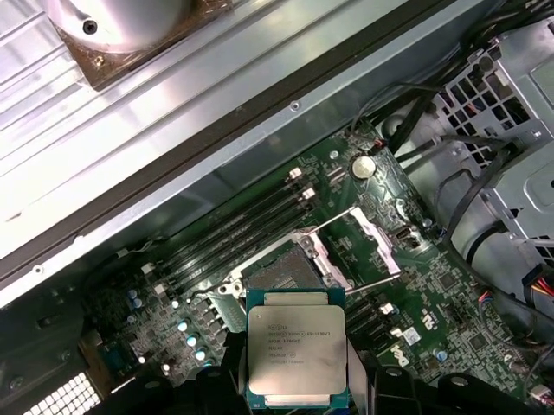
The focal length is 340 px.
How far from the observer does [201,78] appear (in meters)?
0.331

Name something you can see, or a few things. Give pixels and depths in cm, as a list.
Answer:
- socket (273, 275): 29.7 cm

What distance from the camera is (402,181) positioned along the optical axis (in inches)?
11.92

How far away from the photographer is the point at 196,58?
0.332 metres

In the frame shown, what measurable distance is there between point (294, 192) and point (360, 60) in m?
0.153

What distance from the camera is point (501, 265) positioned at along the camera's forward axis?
1.019ft

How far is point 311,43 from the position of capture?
328 millimetres

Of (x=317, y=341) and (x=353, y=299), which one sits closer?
(x=317, y=341)

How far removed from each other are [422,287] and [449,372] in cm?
7.6

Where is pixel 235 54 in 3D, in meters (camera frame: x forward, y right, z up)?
(0.331, -0.040, 0.153)

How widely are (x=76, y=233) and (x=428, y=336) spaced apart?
0.921 ft

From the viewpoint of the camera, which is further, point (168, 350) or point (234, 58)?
point (234, 58)

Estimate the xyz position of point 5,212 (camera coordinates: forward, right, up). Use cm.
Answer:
(32.7, -26.2, 0.0)

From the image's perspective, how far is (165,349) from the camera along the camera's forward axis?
0.973 feet

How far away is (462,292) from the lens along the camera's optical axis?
0.973ft

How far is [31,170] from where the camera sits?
12.94 inches

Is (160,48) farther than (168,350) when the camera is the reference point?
Yes

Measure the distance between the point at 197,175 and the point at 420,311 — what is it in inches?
9.35
